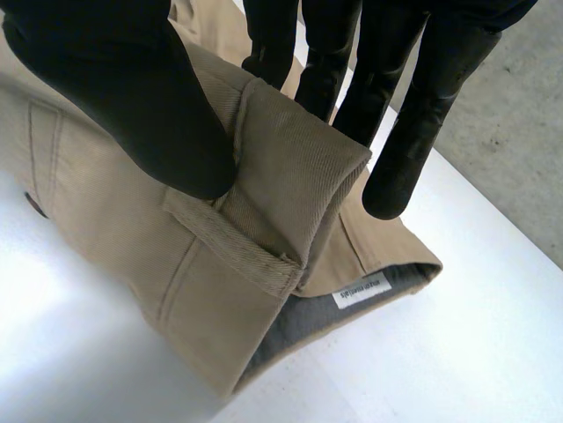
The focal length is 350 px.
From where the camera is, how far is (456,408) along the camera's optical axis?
25.7cm

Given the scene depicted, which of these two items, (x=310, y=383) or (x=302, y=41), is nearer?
(x=310, y=383)

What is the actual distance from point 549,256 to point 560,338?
0.750ft

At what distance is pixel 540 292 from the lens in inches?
18.52

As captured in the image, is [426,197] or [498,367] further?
[426,197]

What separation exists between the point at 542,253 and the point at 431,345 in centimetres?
44.2

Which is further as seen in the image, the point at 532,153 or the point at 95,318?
the point at 532,153

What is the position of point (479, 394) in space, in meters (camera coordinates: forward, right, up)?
(0.279, 0.164, -0.151)

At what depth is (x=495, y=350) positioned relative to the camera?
1.072ft

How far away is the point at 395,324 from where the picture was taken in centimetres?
28.2

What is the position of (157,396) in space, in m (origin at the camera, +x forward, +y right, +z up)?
(0.177, -0.062, -0.097)

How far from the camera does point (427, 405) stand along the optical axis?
24.5 centimetres

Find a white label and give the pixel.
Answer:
(362,289)

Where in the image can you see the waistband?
(290, 168)

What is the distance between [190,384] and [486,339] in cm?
28.6

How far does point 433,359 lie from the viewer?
0.908 ft

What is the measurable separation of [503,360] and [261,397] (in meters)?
0.257

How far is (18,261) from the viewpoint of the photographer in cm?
18.8

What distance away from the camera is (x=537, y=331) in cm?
39.1
